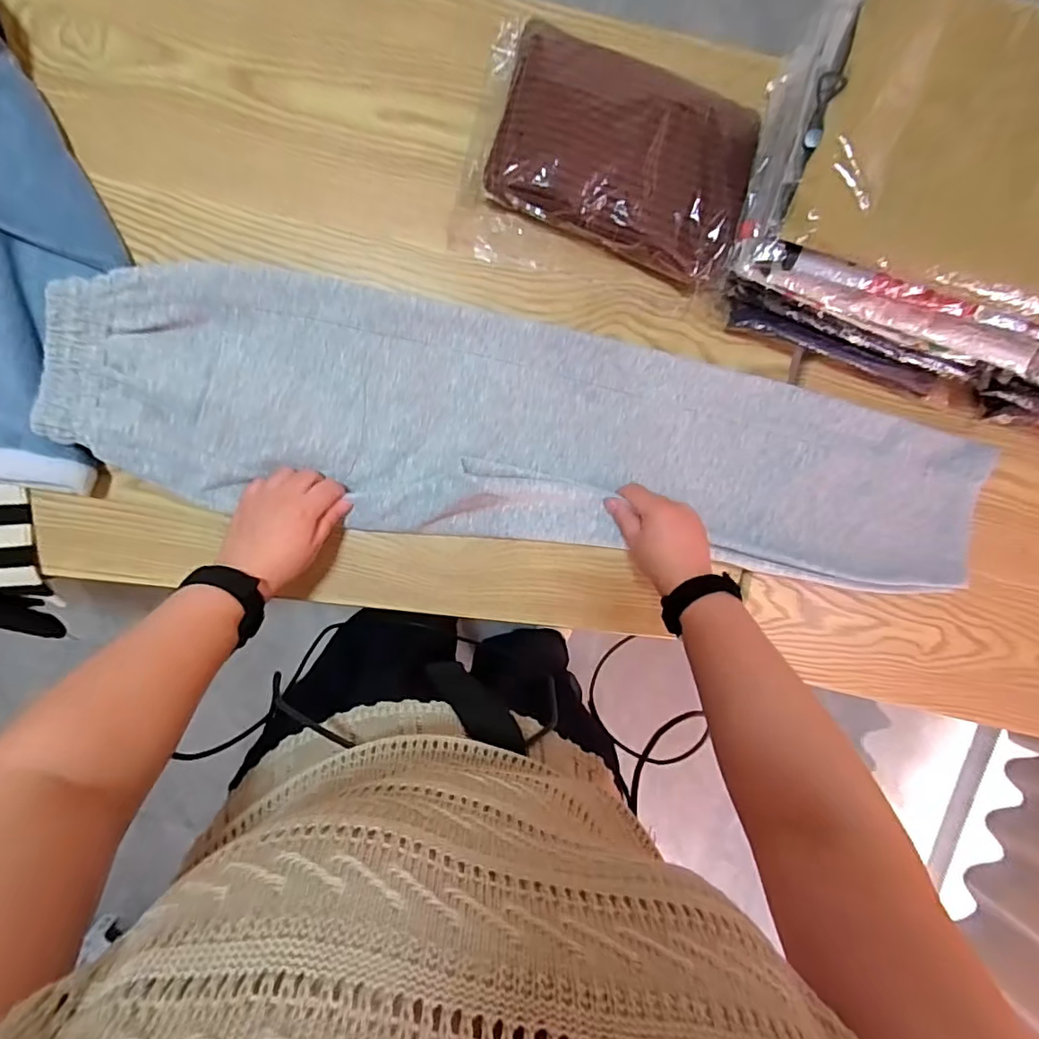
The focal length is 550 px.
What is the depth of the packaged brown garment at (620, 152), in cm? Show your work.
Opposite edges: (496, 68), (750, 179)
True span ~ 25.4 cm
Apparent span = sqrt((750 - 496)**2 + (179 - 68)**2) = 277 px
Depth = focal length * true span / apparent span = 550 * 25.4 / 277 = 50.4 cm
